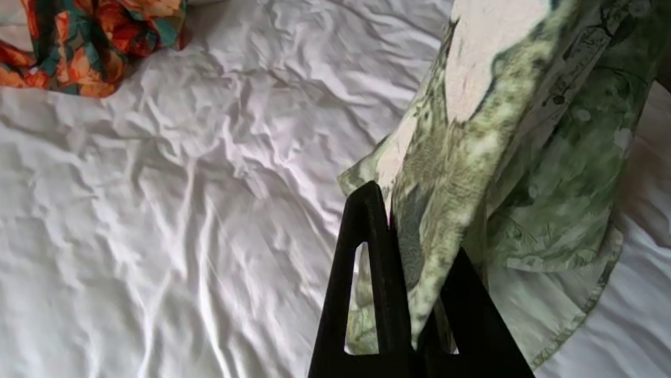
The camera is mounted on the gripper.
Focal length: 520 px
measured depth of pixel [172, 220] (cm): 65
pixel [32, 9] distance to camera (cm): 73
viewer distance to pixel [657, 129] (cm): 70
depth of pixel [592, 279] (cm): 59
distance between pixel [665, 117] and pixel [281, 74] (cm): 56
